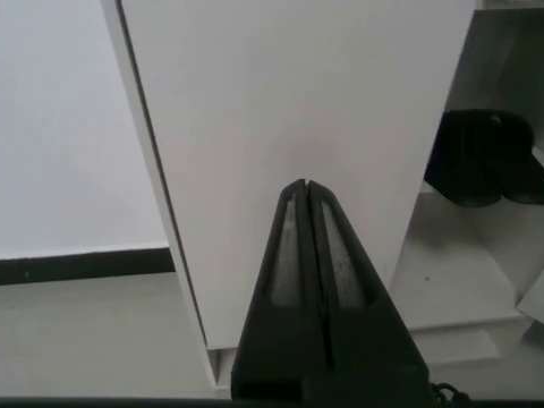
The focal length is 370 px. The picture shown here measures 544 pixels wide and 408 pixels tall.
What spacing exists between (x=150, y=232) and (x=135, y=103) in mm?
430

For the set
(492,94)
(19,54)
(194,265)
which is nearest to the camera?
(194,265)

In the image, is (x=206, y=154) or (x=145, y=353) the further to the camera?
(x=145, y=353)

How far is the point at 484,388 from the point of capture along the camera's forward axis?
550 mm

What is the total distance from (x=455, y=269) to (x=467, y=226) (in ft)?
0.32

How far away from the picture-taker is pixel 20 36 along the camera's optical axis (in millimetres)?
437

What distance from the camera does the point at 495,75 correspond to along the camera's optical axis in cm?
52.4

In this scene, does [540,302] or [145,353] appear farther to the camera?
[145,353]

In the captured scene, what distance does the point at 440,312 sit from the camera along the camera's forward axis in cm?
50.7

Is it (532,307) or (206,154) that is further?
(532,307)

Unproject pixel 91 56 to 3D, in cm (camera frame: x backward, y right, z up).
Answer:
(-45.5, -21.9, 17.9)

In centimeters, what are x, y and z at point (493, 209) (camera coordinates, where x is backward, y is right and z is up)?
(-54.9, 32.8, -0.7)

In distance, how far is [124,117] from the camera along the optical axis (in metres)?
0.51

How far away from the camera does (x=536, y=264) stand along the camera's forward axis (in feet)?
1.54

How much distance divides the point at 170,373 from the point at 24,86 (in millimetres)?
446

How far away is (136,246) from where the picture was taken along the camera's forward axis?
662 millimetres

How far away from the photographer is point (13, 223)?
607 mm

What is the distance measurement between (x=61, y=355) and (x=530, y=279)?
696 millimetres

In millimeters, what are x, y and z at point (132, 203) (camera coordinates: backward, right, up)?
(-603, -225, 1)

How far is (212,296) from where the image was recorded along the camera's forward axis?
15.47 inches

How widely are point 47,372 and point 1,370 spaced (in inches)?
2.79

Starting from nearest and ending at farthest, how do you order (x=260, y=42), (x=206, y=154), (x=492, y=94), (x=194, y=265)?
1. (x=260, y=42)
2. (x=206, y=154)
3. (x=194, y=265)
4. (x=492, y=94)

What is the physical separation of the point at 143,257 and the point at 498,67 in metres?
0.64
